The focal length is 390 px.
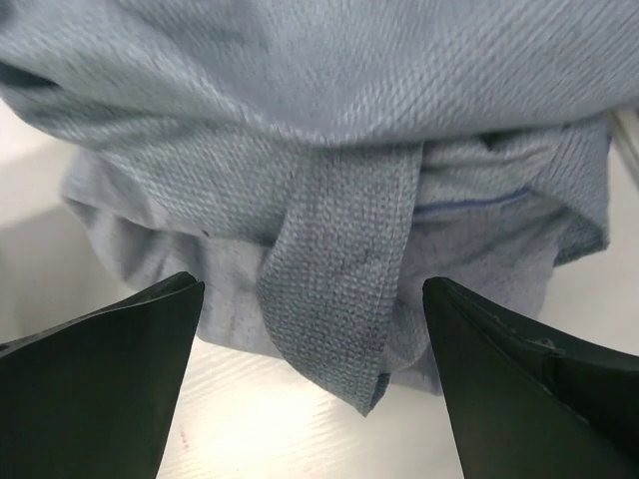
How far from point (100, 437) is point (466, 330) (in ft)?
0.304

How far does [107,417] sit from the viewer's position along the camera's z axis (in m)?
0.085

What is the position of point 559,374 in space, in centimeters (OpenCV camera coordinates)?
(4.2, 2.4, 6.7)

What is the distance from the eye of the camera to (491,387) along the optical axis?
0.093 meters

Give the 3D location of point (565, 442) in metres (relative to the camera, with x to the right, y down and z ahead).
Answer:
(0.043, 0.035, 0.067)

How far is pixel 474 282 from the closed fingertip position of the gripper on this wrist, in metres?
0.075

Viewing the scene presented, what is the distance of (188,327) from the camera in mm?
138

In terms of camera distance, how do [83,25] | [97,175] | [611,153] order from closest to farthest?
1. [83,25]
2. [97,175]
3. [611,153]

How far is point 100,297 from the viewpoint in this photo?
244mm

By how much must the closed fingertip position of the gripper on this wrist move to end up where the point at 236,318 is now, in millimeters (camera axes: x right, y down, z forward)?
(-43, 28, 72)

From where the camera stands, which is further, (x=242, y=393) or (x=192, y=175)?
(x=242, y=393)

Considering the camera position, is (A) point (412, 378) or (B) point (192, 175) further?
(A) point (412, 378)

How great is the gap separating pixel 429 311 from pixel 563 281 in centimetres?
12.7

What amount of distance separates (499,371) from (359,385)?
65 mm

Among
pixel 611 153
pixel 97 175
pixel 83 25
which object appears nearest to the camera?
pixel 83 25

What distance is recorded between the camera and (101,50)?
0.109 meters

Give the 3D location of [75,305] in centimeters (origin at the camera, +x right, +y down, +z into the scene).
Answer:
(-15.2, 4.4, 24.5)

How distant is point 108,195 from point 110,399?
10.6 centimetres

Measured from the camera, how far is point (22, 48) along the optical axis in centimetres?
11.0

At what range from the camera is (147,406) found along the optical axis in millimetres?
105

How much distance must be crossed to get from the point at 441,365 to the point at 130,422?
0.094 meters

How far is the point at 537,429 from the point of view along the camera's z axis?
0.074 meters

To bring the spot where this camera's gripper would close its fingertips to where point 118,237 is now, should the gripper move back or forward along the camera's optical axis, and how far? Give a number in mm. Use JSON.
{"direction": "forward", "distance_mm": 41}

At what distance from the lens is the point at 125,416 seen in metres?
0.093

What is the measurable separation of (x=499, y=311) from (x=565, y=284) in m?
0.151

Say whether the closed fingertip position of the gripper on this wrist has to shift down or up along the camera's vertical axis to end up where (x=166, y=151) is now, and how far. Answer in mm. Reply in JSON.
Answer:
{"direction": "up", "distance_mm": 49}
